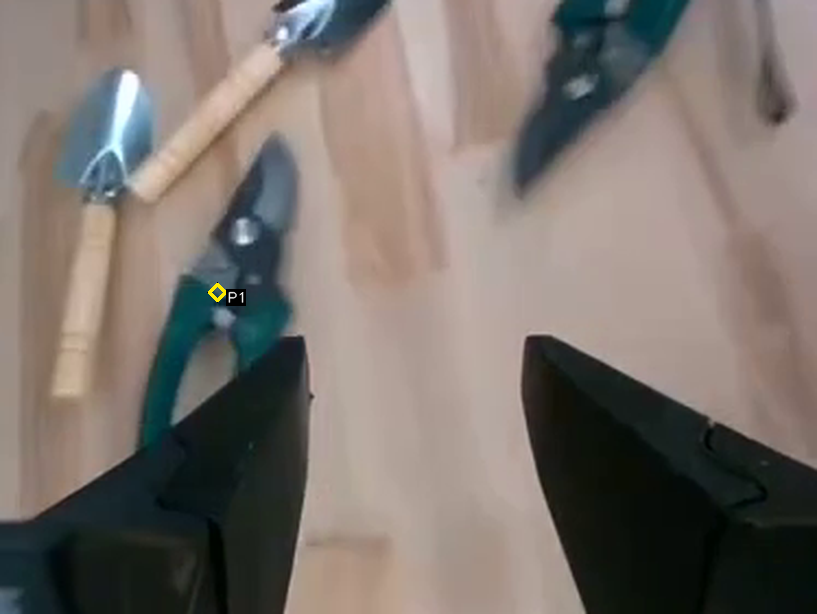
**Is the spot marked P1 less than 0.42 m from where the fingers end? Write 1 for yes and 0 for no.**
1

